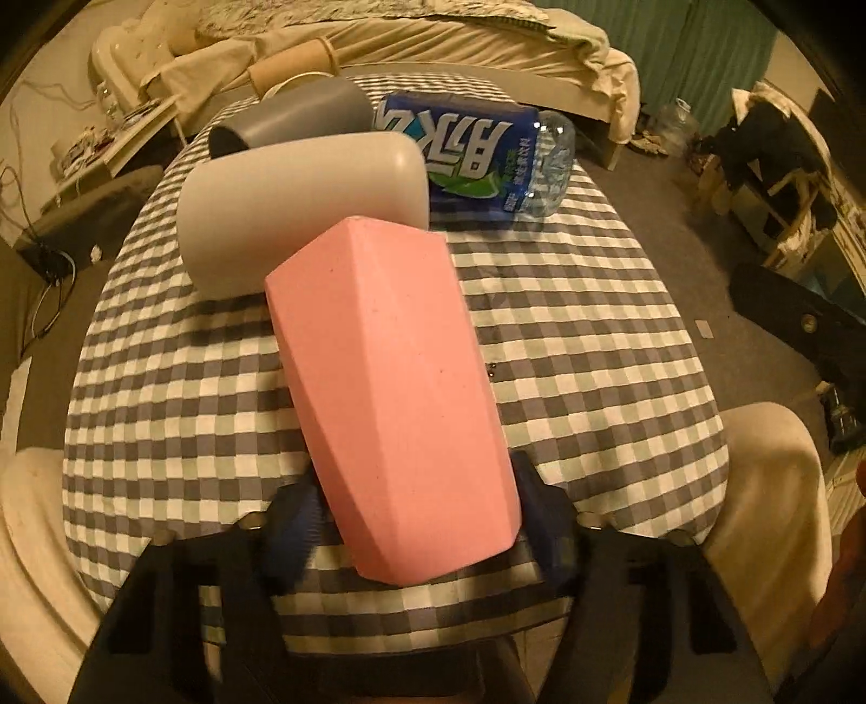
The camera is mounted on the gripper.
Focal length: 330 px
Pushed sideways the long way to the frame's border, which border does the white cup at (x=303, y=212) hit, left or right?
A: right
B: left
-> A
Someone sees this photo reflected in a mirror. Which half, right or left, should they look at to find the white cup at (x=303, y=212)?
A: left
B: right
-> B
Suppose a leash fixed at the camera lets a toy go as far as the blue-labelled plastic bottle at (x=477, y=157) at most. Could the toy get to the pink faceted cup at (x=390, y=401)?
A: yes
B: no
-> A
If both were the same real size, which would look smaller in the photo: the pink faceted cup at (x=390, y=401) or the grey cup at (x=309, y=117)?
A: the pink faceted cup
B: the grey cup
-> B
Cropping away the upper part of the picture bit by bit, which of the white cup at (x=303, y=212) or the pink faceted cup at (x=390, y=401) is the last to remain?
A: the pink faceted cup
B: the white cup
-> A
